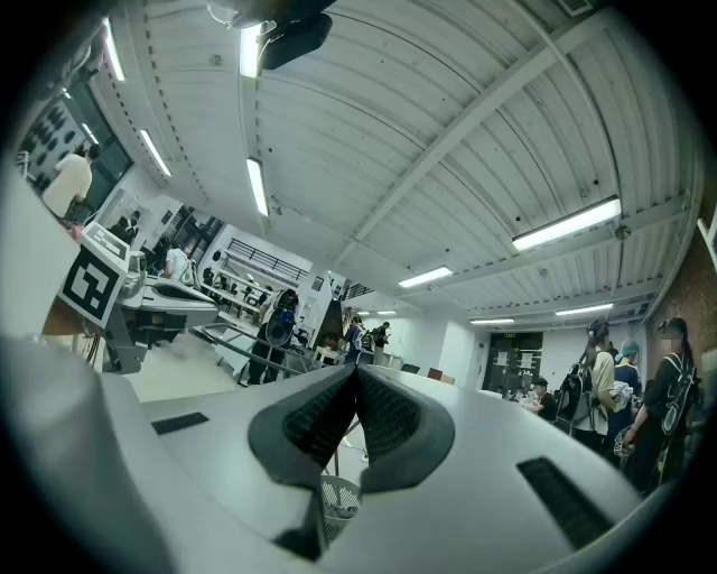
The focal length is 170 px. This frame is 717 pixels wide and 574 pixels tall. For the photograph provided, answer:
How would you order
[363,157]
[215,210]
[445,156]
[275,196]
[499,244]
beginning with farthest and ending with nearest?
[215,210] > [275,196] > [499,244] > [363,157] > [445,156]

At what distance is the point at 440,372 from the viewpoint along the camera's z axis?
12.260 feet

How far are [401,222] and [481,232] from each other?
1.125m

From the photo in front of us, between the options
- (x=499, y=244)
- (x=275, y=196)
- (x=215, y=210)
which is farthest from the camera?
(x=215, y=210)

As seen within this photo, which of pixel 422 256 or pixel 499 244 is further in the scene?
pixel 422 256

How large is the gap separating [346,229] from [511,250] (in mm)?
2681

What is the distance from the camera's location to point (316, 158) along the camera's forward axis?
174.5cm

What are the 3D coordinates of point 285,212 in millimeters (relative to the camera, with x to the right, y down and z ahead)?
(-1408, -1376, 2968)

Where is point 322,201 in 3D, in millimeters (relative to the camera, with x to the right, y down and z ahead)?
(-557, -1279, 2433)

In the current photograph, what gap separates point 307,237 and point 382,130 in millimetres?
2738

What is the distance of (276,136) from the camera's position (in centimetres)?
151.5

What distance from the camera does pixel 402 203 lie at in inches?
79.29

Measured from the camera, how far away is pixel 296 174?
80.36 inches

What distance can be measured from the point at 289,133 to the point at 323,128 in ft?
1.484

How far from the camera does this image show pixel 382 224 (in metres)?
2.513

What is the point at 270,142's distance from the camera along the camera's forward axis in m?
1.613

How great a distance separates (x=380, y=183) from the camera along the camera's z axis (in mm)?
1853

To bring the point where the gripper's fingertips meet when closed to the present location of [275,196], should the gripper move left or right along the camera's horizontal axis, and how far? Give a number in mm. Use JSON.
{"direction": "left", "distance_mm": 1449}

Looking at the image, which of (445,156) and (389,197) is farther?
(389,197)

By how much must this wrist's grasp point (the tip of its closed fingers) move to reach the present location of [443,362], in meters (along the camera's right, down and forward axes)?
(2.272, 2.053, 3.868)

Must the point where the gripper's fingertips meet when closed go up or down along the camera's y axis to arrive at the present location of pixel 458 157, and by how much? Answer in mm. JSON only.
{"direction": "up", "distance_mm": 1254}

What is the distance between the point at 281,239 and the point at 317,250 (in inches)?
37.32

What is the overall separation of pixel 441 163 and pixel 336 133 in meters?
1.112

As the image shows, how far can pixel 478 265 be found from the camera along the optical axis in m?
2.537

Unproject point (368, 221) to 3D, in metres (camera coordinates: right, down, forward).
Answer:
(0.146, -0.913, 2.382)

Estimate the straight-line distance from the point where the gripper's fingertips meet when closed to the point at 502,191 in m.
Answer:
2.199

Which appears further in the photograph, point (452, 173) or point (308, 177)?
point (308, 177)
